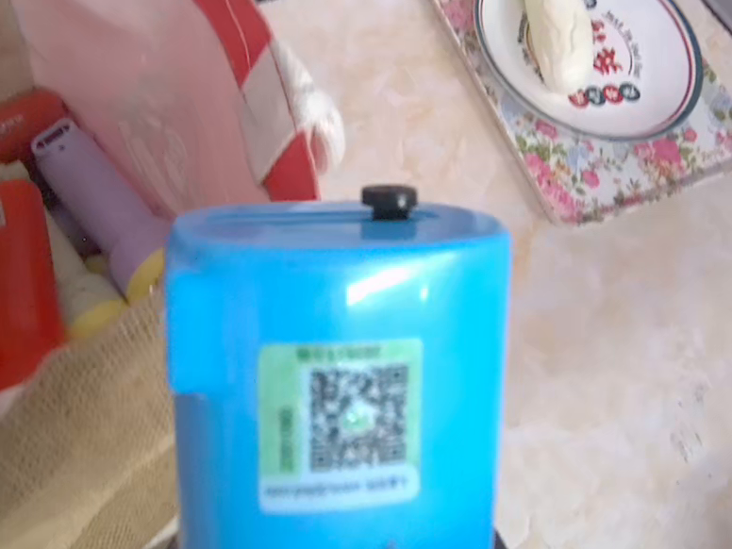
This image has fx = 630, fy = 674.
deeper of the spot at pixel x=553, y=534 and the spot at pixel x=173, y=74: the spot at pixel x=553, y=534
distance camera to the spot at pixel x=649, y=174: 527 millimeters
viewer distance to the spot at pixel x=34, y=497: 169 millimeters
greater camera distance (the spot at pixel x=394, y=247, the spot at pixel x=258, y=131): the spot at pixel x=258, y=131
